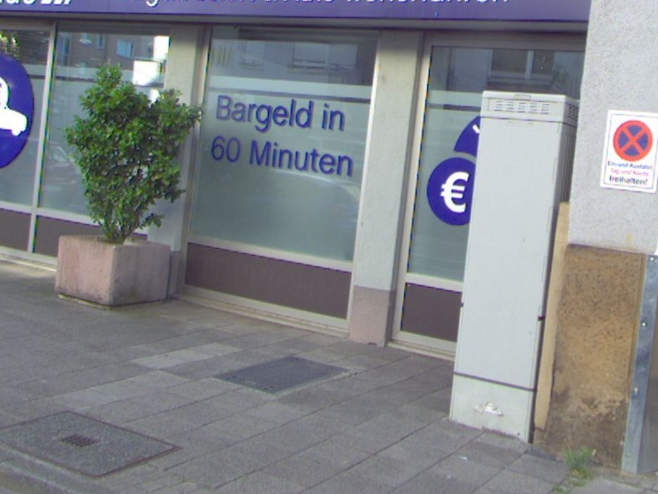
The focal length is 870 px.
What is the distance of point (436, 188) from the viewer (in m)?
6.77

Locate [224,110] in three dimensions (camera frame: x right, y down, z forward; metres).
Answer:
(-0.93, -1.19, 7.91)

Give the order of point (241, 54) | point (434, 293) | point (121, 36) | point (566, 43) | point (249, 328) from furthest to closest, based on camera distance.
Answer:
point (121, 36) → point (241, 54) → point (249, 328) → point (434, 293) → point (566, 43)

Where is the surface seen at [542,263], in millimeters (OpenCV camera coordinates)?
(1197, 87, 4810)

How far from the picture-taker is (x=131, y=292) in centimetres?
746

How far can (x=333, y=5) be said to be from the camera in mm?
6598

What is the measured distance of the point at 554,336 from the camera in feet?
15.5

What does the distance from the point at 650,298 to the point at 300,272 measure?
3.57 meters

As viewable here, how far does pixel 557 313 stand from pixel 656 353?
1.83ft

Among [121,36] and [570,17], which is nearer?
[570,17]

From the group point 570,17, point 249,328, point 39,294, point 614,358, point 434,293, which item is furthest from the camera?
point 39,294

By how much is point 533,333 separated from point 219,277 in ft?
12.2

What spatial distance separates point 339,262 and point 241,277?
3.33 feet

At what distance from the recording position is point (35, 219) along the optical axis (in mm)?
9158

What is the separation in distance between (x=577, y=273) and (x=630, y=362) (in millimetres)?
521

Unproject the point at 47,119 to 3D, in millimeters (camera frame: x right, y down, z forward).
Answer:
(-2840, -1248, 9091)

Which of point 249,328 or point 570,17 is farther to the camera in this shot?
point 249,328

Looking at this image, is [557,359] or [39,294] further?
[39,294]

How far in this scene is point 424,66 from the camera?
679 centimetres

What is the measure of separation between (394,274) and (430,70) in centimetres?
157

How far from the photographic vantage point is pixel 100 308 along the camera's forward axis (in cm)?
739

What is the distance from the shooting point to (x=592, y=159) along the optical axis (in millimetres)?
4592

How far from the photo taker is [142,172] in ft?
25.4
